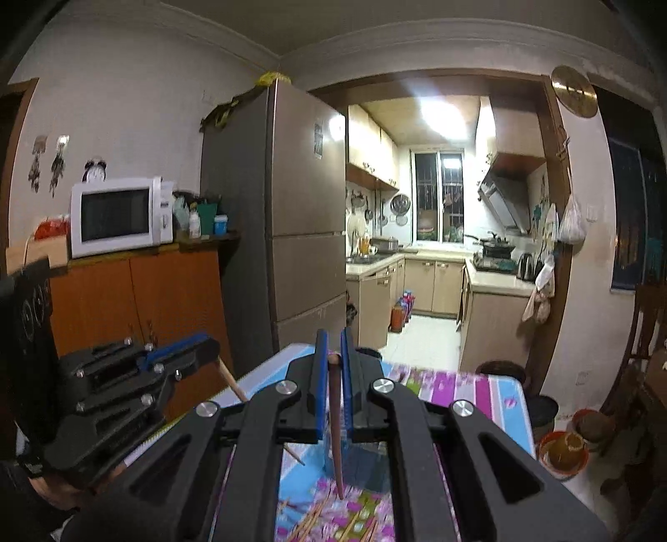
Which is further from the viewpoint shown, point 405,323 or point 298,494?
point 405,323

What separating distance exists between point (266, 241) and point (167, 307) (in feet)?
1.56

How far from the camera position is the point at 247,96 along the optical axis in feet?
3.07

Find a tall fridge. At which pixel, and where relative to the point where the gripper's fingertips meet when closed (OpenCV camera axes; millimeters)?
(275,234), offset (-230, -198, 838)

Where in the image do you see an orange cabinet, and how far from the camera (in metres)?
(138,309), 0.704 metres

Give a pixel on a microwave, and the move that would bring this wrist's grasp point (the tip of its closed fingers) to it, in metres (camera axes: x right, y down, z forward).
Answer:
(119, 217), offset (-0.714, -0.230, 0.476)

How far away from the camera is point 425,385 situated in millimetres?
622

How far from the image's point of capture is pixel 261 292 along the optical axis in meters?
1.04

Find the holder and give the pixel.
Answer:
(367, 463)

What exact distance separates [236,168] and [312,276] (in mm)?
621

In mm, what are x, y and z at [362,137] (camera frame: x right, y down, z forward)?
(259, -1297, 2149)

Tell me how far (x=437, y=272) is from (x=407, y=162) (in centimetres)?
163.1

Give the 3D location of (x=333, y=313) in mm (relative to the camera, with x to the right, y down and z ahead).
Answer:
(-6, 201, 1370)

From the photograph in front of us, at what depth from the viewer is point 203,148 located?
118.5 centimetres

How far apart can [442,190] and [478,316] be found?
238.5cm

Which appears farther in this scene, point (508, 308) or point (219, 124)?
point (508, 308)

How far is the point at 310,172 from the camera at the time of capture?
3.600 feet

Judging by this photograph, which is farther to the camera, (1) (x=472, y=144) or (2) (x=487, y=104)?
(1) (x=472, y=144)

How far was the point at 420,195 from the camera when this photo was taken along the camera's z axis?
11.211 feet

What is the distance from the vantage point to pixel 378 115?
229.5cm

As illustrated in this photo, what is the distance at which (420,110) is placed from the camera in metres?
2.09
